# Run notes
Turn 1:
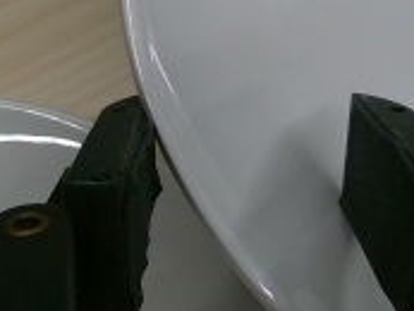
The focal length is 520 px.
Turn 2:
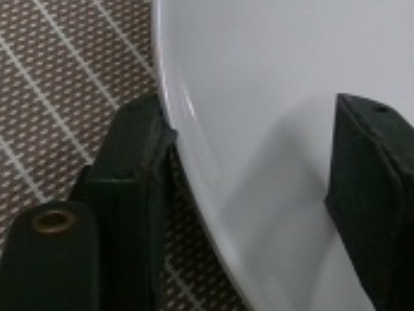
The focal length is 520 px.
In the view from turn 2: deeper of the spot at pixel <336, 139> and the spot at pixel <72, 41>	The spot at pixel <72, 41>
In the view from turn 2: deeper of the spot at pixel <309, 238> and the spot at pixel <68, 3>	The spot at pixel <68, 3>
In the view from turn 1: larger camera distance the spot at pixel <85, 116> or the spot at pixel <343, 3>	The spot at pixel <85, 116>
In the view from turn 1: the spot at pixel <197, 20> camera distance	98 millimetres
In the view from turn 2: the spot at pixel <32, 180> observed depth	111 millimetres
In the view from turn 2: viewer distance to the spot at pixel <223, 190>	95 millimetres
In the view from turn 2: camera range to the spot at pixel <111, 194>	73 millimetres
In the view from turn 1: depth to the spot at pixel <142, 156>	81 millimetres
